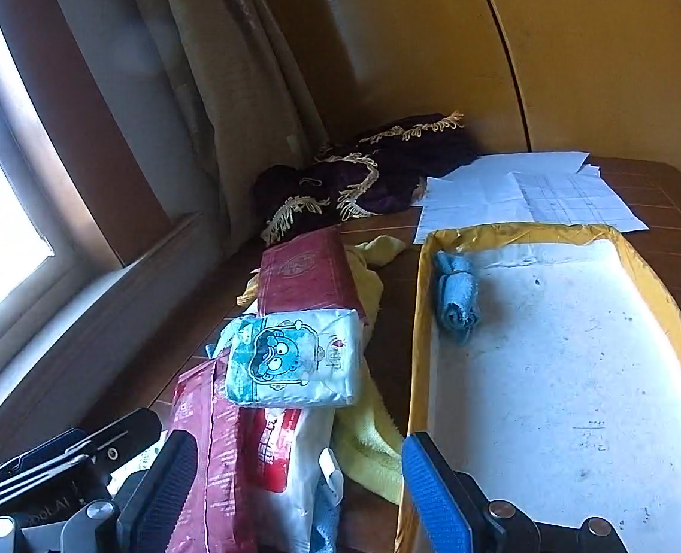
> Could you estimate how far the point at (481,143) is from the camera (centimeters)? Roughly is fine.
The point at (481,143) sits about 64 cm away.
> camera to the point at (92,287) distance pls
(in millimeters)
The camera is 405 mm from the point at (92,287).
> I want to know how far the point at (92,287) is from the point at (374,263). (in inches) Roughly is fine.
14 in or so.
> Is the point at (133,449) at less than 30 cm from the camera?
yep
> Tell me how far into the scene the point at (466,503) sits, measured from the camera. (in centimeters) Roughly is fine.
Close to 7 cm.
